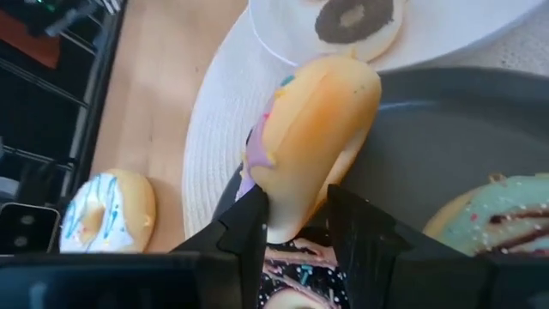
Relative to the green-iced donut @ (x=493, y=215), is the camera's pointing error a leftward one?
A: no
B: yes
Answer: B
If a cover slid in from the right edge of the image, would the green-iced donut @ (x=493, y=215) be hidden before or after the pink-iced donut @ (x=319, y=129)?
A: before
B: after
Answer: A
